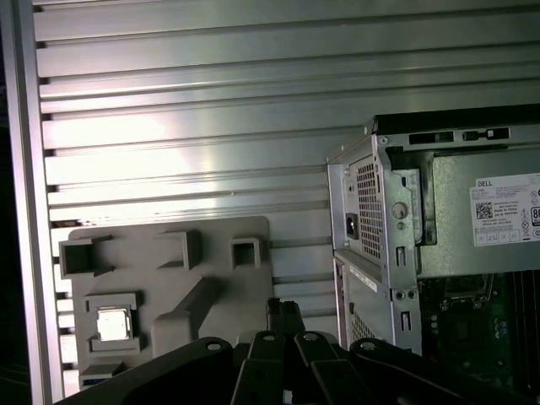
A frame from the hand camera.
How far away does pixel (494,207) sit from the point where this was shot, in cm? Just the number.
20.9
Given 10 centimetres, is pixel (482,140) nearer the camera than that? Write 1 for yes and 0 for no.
0
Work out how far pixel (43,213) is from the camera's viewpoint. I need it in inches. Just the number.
14.5
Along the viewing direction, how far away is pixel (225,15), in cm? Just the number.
36.3
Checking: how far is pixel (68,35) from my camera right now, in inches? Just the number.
14.4
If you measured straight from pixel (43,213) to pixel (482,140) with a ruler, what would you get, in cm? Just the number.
41.8
